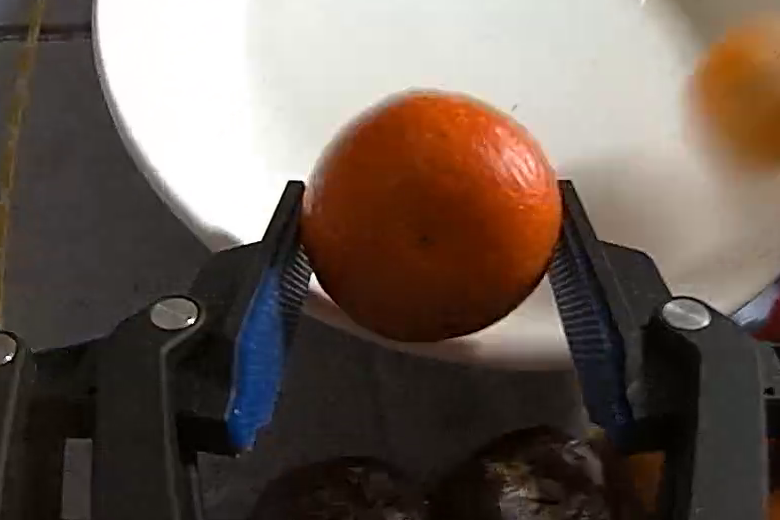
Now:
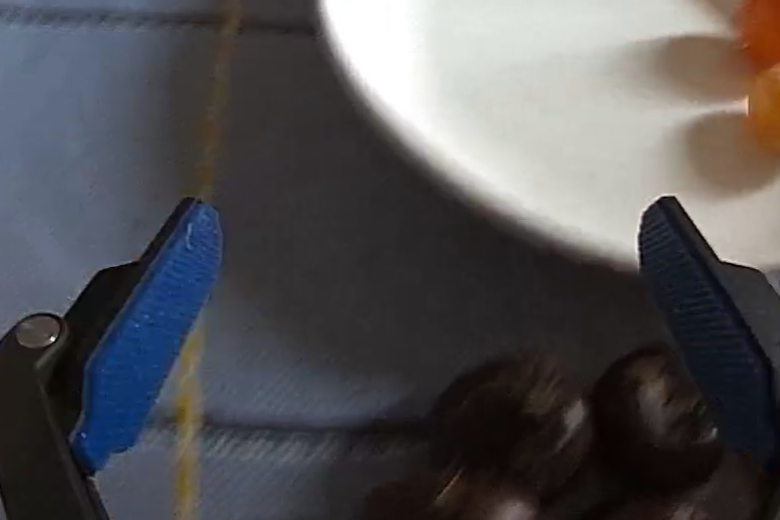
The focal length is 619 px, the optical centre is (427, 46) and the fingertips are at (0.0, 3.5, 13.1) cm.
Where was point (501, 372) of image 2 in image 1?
[318, 486]
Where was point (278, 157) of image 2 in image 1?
[75, 198]
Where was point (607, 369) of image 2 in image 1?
[460, 464]
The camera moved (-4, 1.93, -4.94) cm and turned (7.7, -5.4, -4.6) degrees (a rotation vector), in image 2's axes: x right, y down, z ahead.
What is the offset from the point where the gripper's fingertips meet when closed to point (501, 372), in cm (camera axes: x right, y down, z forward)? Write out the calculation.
Match in image 1: (318, 486)
Lens distortion: too large to triangulate
Estimated depth ~ 14.2 cm
Right of the camera ~ 1.9 cm
Down from the camera ~ 8.4 cm
Offset = (right, down, depth) - fingertips = (1.9, 8.4, 14.2) - (0.0, 3.5, 13.1) = (1.9, 4.9, 1.1) cm
If I closed now, would that point be between the fingertips? no
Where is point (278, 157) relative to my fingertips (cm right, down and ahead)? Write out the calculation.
Match in image 1: (75, 198)
Lens distortion: too large to triangulate
Estimated depth ~ 20.9 cm
Right of the camera ~ -5.2 cm
Down from the camera ~ 3.9 cm
Offset = (right, down, depth) - fingertips = (-5.2, 3.9, 20.9) - (0.0, 3.5, 13.1) = (-5.2, 0.4, 7.8) cm
If I closed now, would that point be between the fingertips? no
